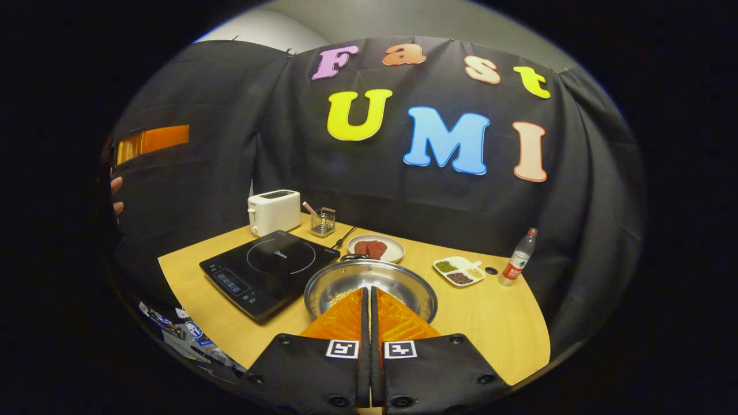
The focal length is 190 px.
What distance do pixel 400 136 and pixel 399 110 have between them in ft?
0.464

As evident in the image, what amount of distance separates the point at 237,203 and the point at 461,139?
1.328 m

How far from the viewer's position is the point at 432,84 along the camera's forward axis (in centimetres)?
60.5

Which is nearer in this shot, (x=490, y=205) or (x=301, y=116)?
(x=490, y=205)

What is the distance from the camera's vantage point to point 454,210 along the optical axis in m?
0.716

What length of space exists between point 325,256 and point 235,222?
3.187 feet

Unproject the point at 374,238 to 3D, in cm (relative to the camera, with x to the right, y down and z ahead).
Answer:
(1.6, 11.6, 71.7)

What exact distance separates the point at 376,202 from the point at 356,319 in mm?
742

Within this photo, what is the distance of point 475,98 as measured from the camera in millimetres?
558

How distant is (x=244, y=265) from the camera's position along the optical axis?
35.3 centimetres

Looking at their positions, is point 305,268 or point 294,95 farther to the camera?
point 294,95

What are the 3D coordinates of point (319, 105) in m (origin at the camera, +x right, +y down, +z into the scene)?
(-0.268, -0.636, 0.794)

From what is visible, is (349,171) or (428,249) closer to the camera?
(428,249)

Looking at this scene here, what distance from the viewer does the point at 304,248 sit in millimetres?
503

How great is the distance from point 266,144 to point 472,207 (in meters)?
1.202

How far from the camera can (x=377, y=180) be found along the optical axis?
0.801 m

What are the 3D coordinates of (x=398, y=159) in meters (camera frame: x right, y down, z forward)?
(0.120, -0.253, 0.747)

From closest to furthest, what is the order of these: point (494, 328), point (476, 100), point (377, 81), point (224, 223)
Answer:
point (494, 328), point (476, 100), point (377, 81), point (224, 223)

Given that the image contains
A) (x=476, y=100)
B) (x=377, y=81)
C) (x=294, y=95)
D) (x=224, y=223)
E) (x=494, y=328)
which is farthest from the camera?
(x=224, y=223)

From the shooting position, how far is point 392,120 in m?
0.709

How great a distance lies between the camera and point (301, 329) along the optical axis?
0.898 feet

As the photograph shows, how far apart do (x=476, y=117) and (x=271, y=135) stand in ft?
3.646

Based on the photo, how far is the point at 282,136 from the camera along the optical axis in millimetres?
912
